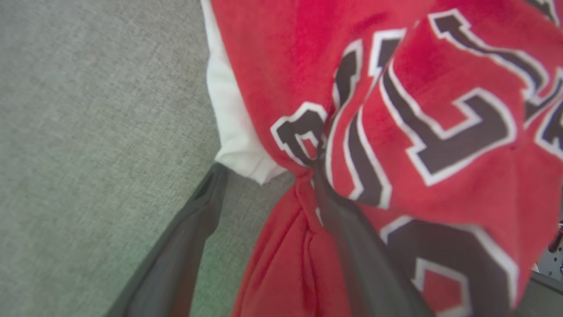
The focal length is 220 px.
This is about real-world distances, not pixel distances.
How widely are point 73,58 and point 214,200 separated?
3.52 inches

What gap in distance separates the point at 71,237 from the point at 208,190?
65 millimetres

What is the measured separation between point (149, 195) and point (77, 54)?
0.07 metres

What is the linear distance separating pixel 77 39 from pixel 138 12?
3.0cm

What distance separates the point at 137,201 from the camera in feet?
0.30

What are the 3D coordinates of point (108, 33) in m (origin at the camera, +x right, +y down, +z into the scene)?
(-0.075, -0.053, 0.092)

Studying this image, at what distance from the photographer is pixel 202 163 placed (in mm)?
93

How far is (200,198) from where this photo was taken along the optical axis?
82 millimetres

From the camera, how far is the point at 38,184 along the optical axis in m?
0.09

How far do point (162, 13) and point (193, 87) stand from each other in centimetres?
3.6

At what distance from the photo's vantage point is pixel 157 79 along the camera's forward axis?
93 millimetres

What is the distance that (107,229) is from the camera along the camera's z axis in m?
0.09

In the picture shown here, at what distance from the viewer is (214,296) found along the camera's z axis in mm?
93

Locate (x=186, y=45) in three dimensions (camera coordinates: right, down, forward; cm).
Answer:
(-4.1, -4.7, 9.4)

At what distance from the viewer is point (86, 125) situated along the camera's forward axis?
0.09m

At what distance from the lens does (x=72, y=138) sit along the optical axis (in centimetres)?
9.0

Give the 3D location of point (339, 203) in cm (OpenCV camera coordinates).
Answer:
(2.2, 1.9, 7.8)

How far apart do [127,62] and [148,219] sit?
68 mm
